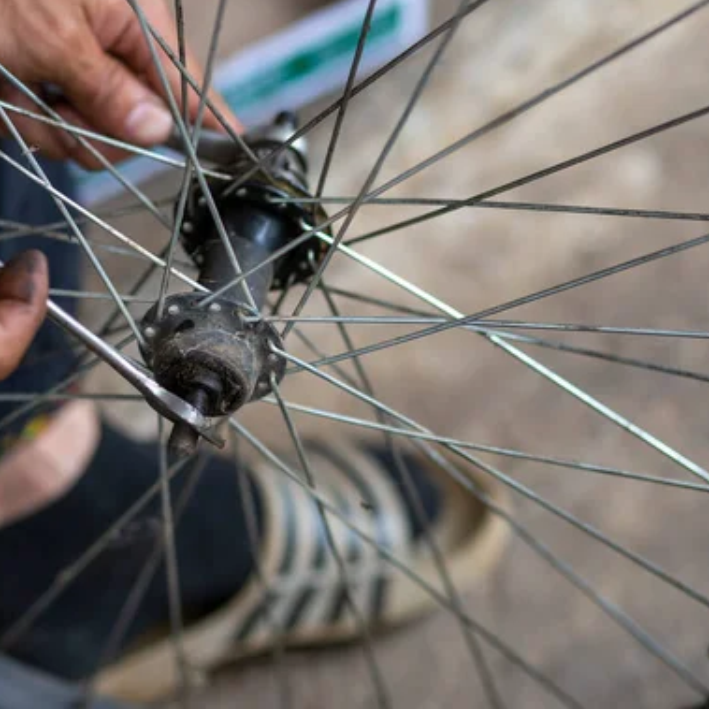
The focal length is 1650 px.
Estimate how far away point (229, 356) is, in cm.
58.2
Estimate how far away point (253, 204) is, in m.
0.628
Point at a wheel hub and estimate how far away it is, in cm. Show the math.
Location: (227, 313)
Opposite edges: (178, 448), (290, 115)
Size in pixels = √((290 − 178)² + (448 − 115)²) = 351 px
Physical size ≈ 12.8 cm
Distance from the camera = focal length × physical size ÷ size in pixels = 1650 × 12.8 ÷ 351 = 60.2 cm
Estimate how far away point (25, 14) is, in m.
0.667
